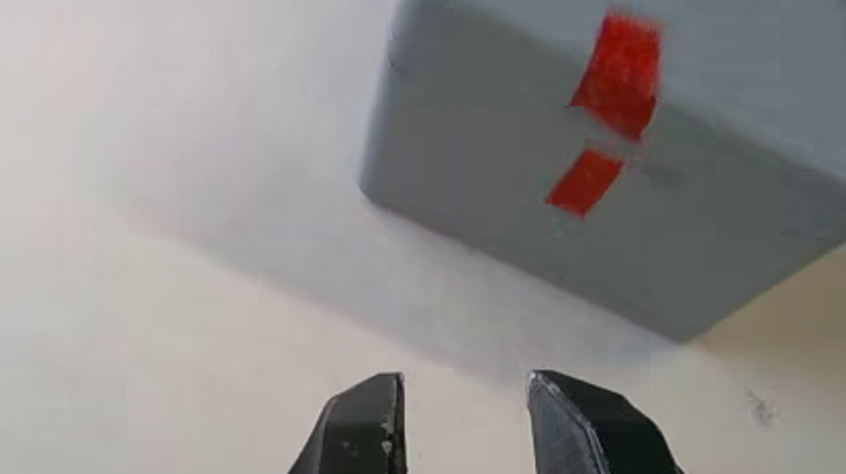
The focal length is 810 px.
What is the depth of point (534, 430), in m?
0.100
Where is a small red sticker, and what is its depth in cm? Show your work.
Position in the image: (622, 78)
Edges: (606, 123), (647, 21)
Size in pixels = √((647 − 606)² + (123 − 21)²) = 110 px
Real size ≈ 1.5 cm
Distance from the camera = focal length × real size / size in pixels = 810 × 1.5 / 110 = 11.0 cm
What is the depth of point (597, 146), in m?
0.122
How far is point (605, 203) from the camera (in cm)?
13.2
